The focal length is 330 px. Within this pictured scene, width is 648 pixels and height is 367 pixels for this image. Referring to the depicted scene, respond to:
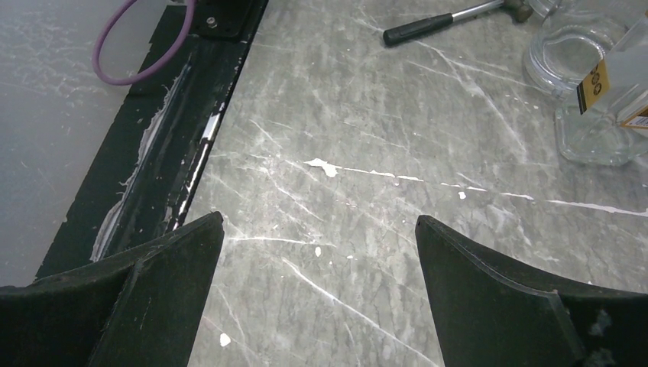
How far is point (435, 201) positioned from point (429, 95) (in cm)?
12.0

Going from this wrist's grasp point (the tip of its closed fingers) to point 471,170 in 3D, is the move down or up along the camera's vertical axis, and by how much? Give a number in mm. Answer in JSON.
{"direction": "up", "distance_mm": 29}

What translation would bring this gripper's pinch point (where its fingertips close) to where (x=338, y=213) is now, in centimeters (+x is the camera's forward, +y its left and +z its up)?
(16.1, -1.4, -1.1)

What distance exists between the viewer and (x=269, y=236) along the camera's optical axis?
30.7 cm

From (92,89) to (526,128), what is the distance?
1.589 ft

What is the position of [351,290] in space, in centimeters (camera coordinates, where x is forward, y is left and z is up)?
(28.3, -1.9, -9.2)

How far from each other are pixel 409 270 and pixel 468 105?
182 mm

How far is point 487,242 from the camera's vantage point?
0.29 meters

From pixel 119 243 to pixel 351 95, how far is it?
0.28 m

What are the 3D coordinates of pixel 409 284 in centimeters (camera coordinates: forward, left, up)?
(28.2, -6.7, -8.7)

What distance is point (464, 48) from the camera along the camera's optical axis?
37.2 cm

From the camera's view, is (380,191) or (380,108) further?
(380,108)

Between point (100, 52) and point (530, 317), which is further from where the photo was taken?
point (100, 52)

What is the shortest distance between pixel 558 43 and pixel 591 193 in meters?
0.17

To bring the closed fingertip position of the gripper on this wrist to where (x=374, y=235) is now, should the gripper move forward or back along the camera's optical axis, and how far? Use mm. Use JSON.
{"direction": "forward", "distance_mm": 151}

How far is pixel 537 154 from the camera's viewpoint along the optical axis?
0.32 m

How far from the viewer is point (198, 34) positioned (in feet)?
1.32

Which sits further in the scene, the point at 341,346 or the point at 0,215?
the point at 0,215

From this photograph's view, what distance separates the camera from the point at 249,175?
33.3 centimetres

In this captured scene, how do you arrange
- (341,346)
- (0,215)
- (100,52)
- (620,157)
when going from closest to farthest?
(341,346), (620,157), (0,215), (100,52)

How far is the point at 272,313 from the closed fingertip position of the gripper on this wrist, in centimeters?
16.7

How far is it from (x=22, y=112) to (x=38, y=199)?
0.13 m

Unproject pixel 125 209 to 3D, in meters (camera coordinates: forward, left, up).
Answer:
(0.326, 0.202, -0.028)

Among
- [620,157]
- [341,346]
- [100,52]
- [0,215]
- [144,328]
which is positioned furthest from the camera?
[100,52]

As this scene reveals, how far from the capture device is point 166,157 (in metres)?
0.35

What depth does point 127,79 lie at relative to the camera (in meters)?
0.38

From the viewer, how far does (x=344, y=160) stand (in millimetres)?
331
